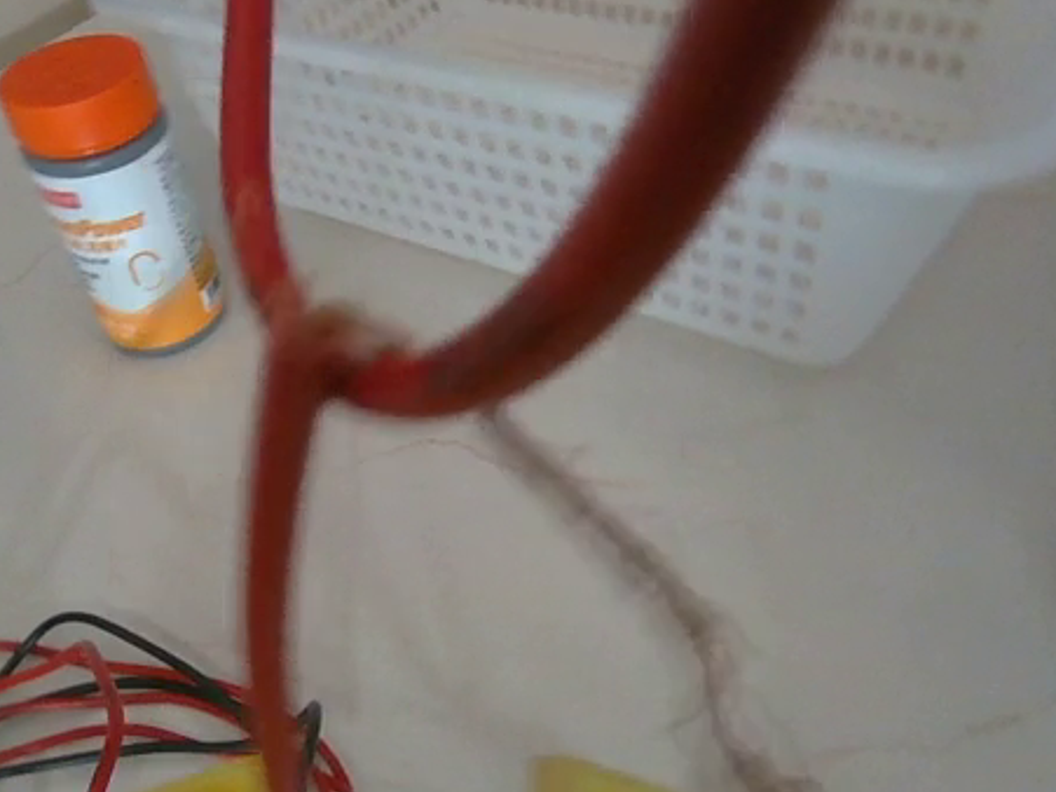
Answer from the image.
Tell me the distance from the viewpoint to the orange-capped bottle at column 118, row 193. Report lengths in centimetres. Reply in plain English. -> Along the camera's viewing axis, the orange-capped bottle at column 118, row 193 is 31.3cm out.
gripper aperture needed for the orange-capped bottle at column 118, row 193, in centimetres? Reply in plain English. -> The span of the orange-capped bottle at column 118, row 193 from edge to edge is 4.7cm.
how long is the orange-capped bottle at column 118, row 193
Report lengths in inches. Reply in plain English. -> In the real world, the longest dimension of the orange-capped bottle at column 118, row 193 is about 4.5in.
